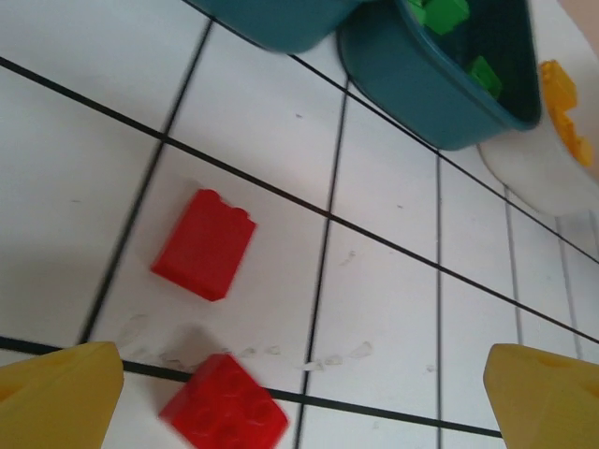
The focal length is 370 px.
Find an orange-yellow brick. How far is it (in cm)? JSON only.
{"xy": [558, 86], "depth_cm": 32.8}
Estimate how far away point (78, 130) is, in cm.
15.5
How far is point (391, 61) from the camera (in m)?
0.233
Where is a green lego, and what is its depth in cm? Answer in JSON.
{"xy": [479, 69], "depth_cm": 29.3}
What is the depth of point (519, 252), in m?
0.335
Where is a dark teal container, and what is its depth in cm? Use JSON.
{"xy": [406, 67], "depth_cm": 23.2}
